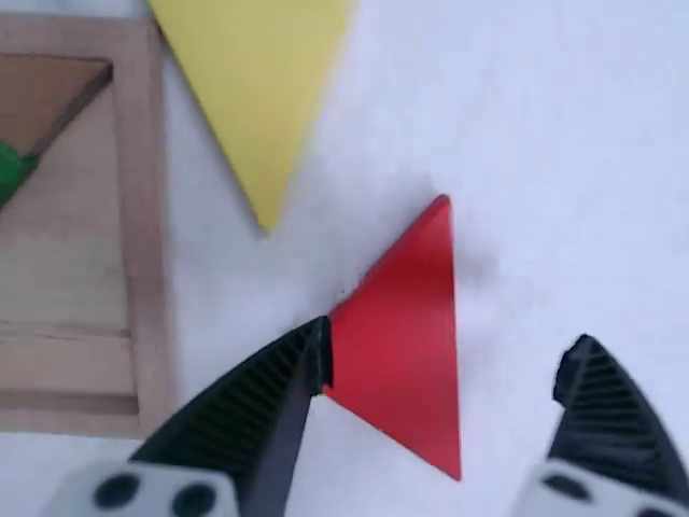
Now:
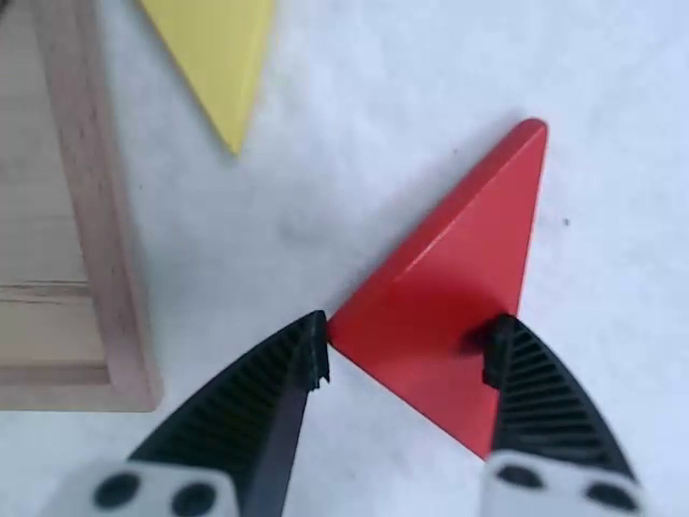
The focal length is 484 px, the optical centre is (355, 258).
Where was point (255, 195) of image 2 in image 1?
[279, 259]
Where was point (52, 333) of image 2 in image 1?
[88, 365]
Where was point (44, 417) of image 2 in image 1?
[69, 438]
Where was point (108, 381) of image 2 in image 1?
[137, 412]
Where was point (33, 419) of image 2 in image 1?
[59, 439]
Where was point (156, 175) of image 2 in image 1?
[197, 239]
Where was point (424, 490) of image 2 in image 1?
[401, 511]
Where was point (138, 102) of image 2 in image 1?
[188, 181]
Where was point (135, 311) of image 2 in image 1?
[168, 351]
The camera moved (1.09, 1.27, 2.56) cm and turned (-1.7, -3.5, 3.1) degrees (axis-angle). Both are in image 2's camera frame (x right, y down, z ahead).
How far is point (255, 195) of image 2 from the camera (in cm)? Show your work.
Match in image 1: (279, 259)
Lens distortion: small
With the camera's turn undone = (279, 259) rotated by (1.7, 3.5, -3.1) degrees = (309, 248)
Parallax in x = 309 − 255 = 54 px
Pixels from centre = 309 − 355 = -46 px
Depth = (focal length × move right − pixels from centre × move ahead) / parallax = (484 × 1.09 − (-46) × 2.56) / 54 = (527.56 − (-117.76)) / 54 = 645.32 / 54 = 12.0 cm
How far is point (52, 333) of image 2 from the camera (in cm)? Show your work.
Match in image 1: (88, 365)
Lens distortion: small
With the camera's turn undone = (88, 365) rotated by (1.7, 3.5, -3.1) degrees = (132, 360)
Parallax in x = 132 − 52 = 80 px
Pixels from centre = 132 − 355 = -223 px
Depth = (focal length × move right − pixels from centre × move ahead) / parallax = (484 × 1.09 − (-223) × 2.56) / 80 = (527.56 − (-570.88)) / 80 = 1098.44 / 80 = 13.7 cm
